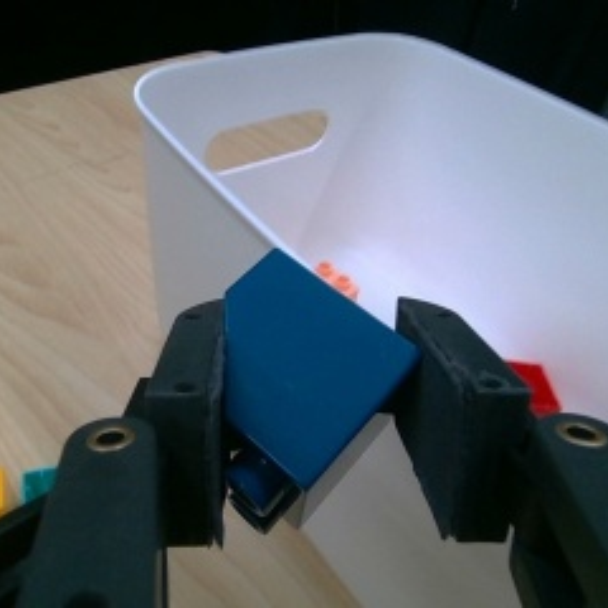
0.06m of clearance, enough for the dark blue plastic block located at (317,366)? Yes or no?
Yes
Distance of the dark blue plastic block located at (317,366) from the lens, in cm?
That's 9cm.
